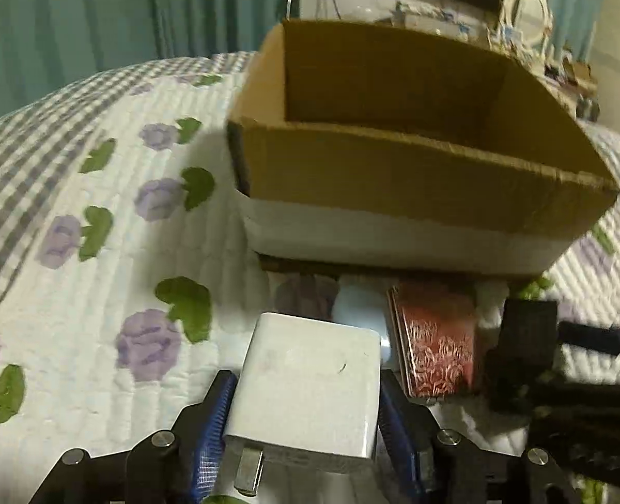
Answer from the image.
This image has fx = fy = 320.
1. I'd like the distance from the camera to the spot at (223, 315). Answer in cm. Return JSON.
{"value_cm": 16}
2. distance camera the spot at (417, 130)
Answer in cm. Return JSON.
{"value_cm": 29}
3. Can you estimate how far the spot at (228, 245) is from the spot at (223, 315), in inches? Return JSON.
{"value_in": 2}
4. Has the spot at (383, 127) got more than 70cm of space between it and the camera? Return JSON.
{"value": false}
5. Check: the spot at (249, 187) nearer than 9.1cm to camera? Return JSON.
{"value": false}
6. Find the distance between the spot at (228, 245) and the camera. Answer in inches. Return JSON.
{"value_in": 8}
